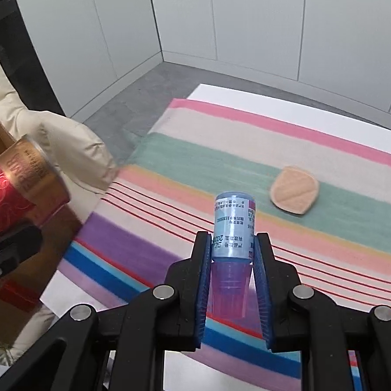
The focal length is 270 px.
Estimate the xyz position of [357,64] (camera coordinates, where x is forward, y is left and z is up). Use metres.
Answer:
(0.889, -0.671, 0.545)

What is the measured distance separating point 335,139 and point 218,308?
42.2 centimetres

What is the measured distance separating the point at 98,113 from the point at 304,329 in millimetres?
1506

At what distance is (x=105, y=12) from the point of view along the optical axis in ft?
3.566

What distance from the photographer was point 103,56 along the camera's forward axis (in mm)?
1239

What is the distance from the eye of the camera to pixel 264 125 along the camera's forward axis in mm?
475

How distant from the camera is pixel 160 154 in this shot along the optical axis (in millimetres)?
468

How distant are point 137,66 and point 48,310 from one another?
56.75 inches

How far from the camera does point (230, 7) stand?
1043 mm

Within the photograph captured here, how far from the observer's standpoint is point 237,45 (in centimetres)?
119.5

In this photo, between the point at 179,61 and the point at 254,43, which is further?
the point at 179,61

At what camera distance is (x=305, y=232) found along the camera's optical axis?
347mm

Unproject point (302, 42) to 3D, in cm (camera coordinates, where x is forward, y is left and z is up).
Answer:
(97.6, -45.5, 66.8)

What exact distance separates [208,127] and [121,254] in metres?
0.276

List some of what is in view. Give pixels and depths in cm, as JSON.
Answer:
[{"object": "striped cloth", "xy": [337, 211], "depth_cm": 35.5}, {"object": "small bottle", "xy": [233, 241], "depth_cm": 11.5}]

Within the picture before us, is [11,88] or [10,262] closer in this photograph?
[10,262]

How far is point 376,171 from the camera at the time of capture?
0.379 m

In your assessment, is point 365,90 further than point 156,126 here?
Yes
